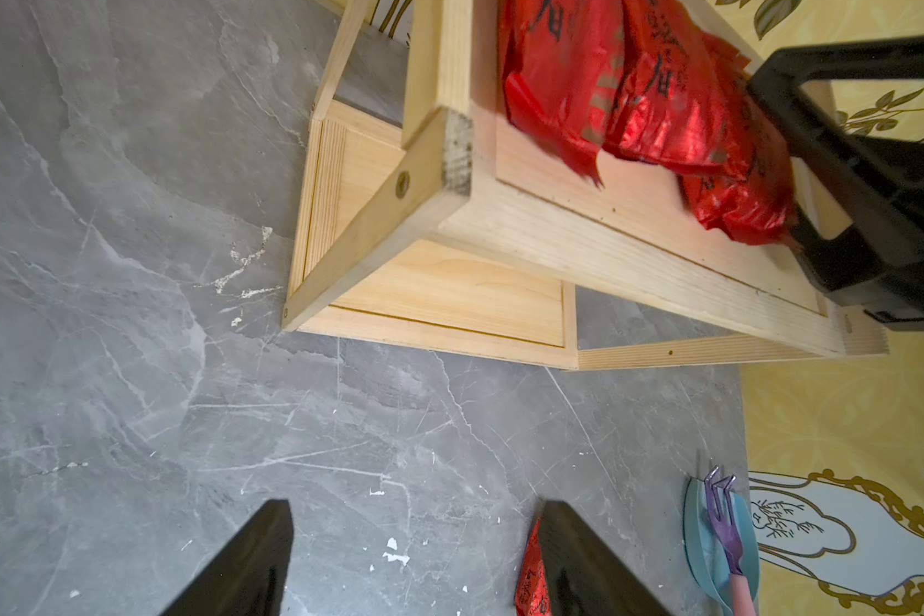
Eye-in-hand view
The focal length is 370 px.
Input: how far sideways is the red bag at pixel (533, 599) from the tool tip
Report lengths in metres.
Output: right: 0.108 m
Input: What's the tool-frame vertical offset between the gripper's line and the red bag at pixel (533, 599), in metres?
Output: down: 0.265 m
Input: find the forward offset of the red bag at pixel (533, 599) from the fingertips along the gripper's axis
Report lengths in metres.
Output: approximately 0.118 m
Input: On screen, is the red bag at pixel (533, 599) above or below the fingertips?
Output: below
